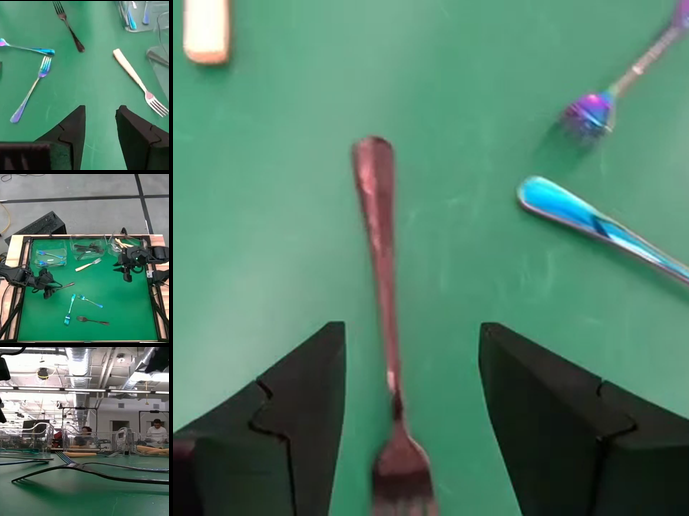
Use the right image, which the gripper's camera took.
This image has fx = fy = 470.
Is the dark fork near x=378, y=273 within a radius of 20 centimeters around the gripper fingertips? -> Yes
